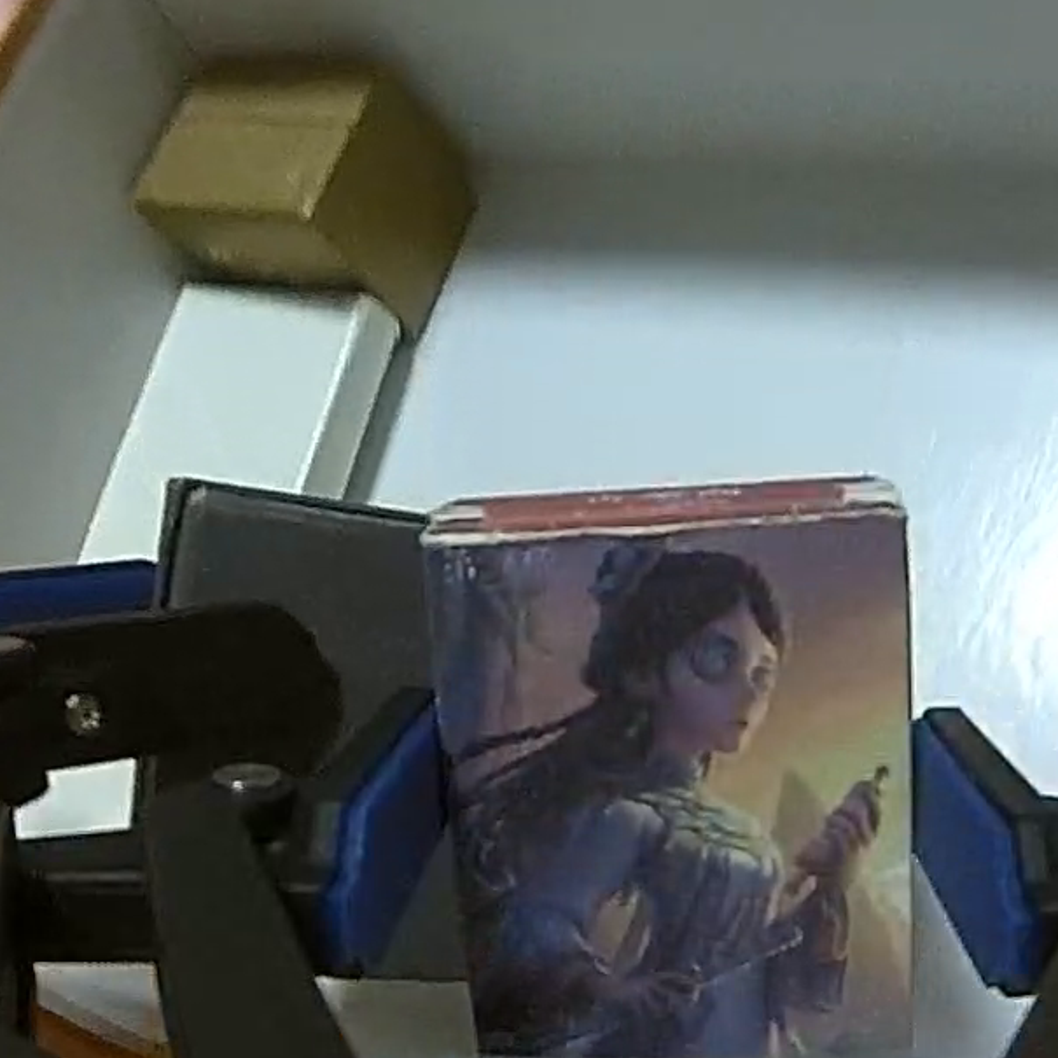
[request] Which way should I slide the picture under the crop box to centre the small gold box at pixel (x=313, y=174), right or left?
[reply] right
[request] To hold on to the small gold box at pixel (x=313, y=174) with a single half-width crop, which side should I cut away, left or right?
[reply] right
